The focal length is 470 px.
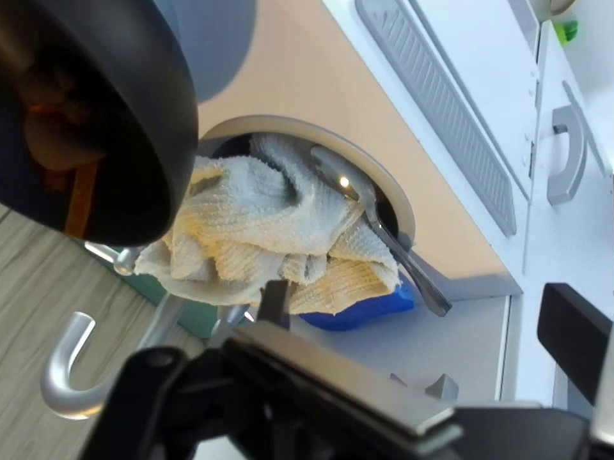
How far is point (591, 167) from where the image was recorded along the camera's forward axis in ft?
1.896

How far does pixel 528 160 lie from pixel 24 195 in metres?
0.367

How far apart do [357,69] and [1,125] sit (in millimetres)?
196

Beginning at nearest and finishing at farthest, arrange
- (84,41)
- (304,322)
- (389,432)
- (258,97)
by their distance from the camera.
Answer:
1. (389,432)
2. (84,41)
3. (258,97)
4. (304,322)

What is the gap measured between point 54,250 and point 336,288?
1361 millimetres

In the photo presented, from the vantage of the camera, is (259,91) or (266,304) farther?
(259,91)

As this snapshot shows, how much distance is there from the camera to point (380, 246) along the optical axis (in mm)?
309

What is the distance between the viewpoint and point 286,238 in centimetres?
30.0

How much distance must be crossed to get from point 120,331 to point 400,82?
1.568 m

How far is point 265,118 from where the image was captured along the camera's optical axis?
0.276 m

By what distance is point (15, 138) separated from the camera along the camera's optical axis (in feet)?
0.881

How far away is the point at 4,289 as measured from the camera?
134.6cm

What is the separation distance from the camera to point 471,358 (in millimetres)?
316

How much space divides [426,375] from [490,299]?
0.237ft

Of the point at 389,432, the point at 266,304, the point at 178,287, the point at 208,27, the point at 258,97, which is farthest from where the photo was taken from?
the point at 178,287

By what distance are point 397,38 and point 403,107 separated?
0.042 m

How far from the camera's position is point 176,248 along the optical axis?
319mm

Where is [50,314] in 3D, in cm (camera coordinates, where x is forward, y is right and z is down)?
(143.4, -76.3, 25.1)

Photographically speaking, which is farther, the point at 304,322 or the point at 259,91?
the point at 304,322

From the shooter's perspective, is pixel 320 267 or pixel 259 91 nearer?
pixel 259 91

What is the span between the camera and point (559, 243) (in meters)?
0.403

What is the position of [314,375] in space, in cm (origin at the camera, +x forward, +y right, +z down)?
(8.8, 0.2, 2.7)

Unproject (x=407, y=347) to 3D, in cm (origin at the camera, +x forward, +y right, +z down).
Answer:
(35.8, 7.8, 9.1)
